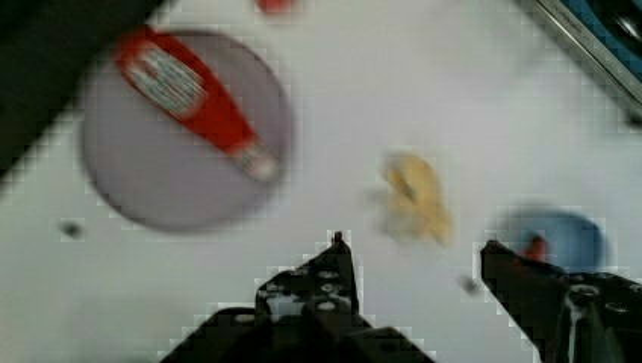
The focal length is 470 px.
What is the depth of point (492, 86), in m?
0.58
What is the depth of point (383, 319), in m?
0.56
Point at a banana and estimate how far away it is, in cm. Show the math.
Position in the image: (417, 198)
Edges: (400, 157), (426, 239)
Span in pixels = √((426 − 400)² + (239 − 157)²) = 86 px
Real span ≈ 10.5 cm
Depth = focal length × real span ÷ span in pixels = 470 × 10.5 ÷ 86 = 57.4 cm
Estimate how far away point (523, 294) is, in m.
0.15
